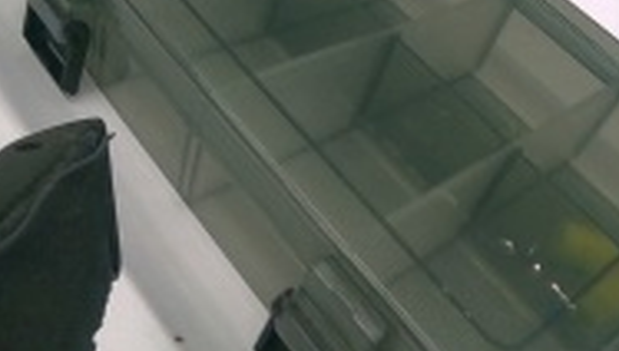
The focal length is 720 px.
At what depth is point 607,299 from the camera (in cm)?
15.3

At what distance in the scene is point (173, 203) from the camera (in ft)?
0.649

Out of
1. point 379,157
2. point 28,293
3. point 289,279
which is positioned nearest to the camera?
point 28,293

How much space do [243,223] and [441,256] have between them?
0.063 meters

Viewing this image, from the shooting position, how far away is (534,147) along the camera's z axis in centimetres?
19.5

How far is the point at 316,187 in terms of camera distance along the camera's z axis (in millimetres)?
154

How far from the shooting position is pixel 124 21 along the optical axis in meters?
0.181

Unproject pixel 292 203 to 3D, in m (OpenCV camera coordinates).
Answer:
(-0.003, 0.006, 0.151)

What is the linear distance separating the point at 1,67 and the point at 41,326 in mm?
156

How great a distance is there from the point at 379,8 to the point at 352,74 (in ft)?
0.291

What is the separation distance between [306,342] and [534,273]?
0.080 meters

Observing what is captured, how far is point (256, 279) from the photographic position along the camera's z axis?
18.2 centimetres

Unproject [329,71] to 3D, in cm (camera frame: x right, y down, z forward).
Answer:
(0.6, -2.8, 19.4)

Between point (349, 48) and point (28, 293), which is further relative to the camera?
point (349, 48)

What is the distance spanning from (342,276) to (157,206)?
7.0 centimetres

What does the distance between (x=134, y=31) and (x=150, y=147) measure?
0.037 metres

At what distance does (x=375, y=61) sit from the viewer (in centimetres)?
20.5

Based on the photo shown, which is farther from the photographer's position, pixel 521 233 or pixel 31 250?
pixel 521 233

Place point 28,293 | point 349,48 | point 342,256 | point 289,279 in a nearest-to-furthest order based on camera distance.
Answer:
1. point 28,293
2. point 342,256
3. point 289,279
4. point 349,48

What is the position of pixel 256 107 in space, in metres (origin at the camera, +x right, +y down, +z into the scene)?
(-0.012, -0.016, 0.164)

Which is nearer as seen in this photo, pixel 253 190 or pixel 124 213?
pixel 253 190

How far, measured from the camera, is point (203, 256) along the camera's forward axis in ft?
0.624

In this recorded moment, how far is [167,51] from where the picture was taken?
17.0 cm
